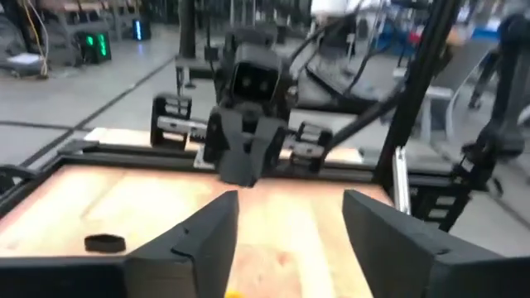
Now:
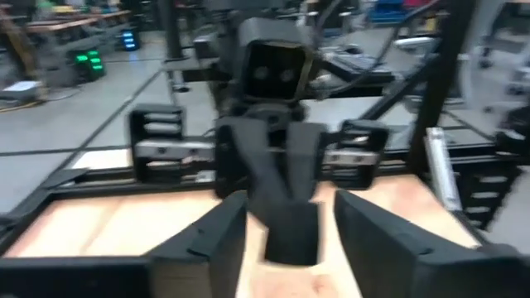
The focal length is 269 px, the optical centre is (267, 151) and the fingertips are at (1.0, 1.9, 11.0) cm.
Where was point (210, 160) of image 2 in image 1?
[204, 136]
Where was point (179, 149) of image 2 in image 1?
[184, 126]
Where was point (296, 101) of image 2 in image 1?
[271, 105]
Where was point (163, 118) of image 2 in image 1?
[177, 104]
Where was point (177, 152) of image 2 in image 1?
[183, 128]
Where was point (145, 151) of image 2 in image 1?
[162, 124]
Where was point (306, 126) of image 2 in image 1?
[271, 120]
